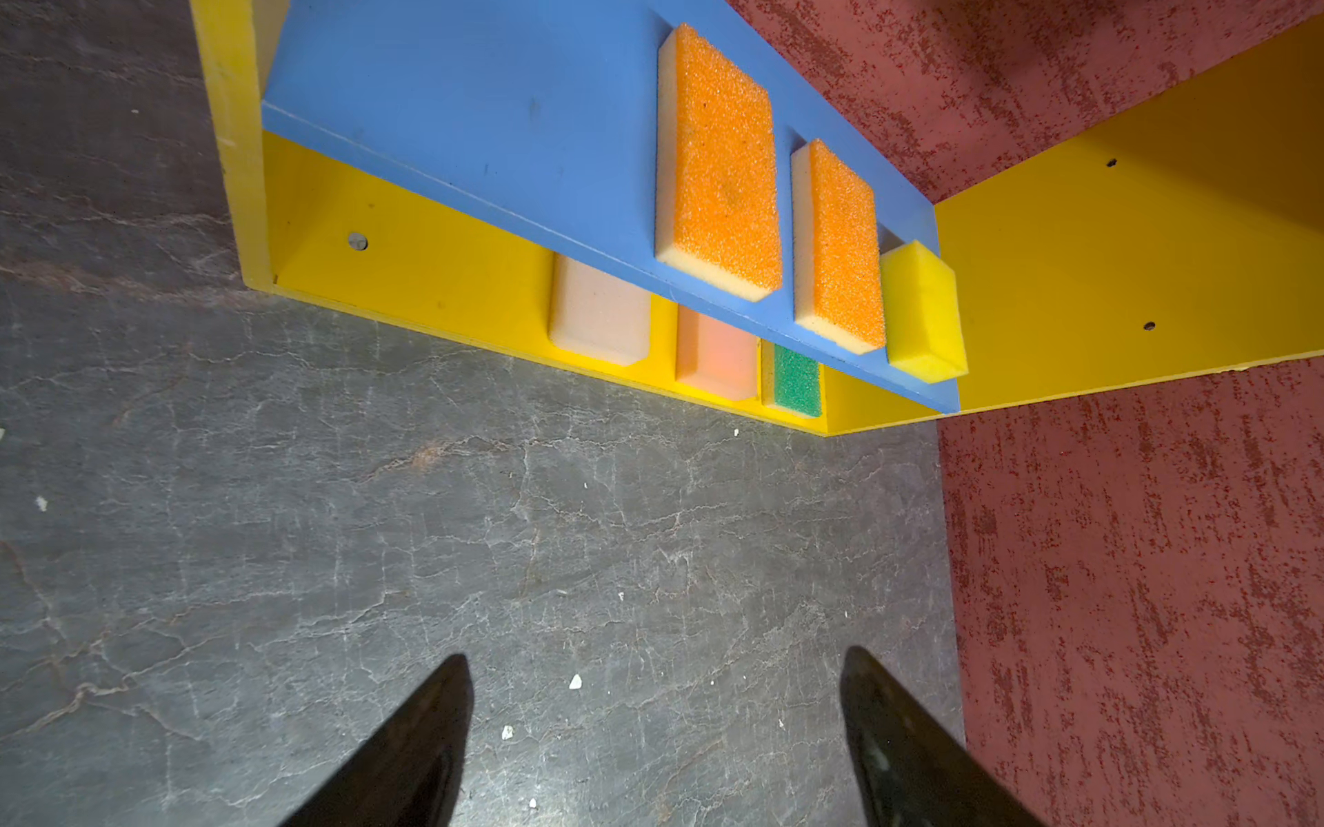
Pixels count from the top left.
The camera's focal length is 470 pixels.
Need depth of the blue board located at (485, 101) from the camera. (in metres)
0.181
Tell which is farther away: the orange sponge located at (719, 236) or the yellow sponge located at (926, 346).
yellow sponge
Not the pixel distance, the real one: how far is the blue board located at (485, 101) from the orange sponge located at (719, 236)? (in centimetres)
11.1
